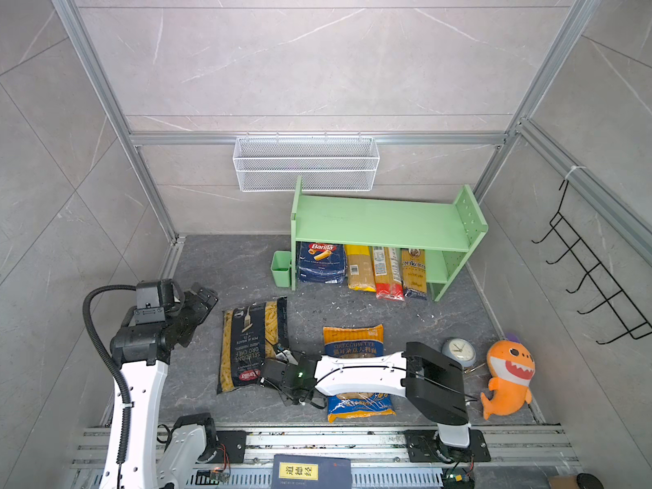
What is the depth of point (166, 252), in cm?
124.5
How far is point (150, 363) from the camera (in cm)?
44.3
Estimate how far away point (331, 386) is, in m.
0.554
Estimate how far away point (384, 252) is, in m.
0.967
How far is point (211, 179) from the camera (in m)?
1.065
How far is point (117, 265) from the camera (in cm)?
91.2
